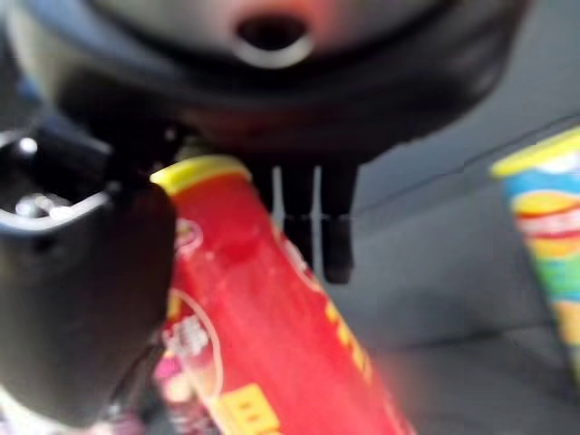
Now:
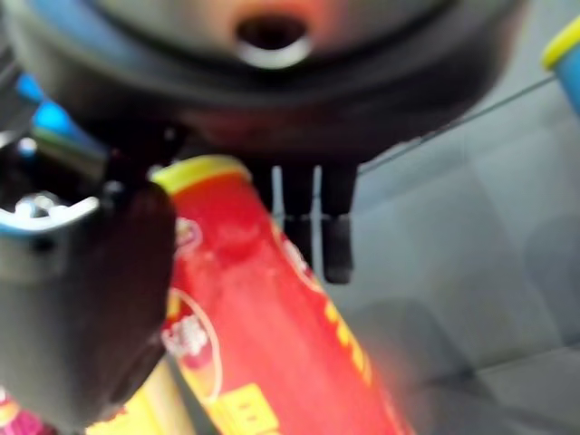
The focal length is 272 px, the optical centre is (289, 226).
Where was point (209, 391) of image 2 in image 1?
moved
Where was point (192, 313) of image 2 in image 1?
moved
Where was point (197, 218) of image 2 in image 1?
moved
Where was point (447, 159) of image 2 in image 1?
[470, 192]
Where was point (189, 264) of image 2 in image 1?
moved
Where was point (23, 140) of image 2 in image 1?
on the gripper
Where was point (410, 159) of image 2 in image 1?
[441, 191]
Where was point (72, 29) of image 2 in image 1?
on the gripper
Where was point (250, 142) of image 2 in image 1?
on the gripper
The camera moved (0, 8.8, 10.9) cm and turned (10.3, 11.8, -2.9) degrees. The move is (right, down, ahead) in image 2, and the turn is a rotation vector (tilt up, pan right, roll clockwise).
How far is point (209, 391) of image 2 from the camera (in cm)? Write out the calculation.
Same point in image 1: it moved, so can't triangulate
Depth ≈ 7.5 cm
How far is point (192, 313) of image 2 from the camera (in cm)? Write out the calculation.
Same point in image 1: it moved, so can't triangulate
Depth ≈ 7.7 cm
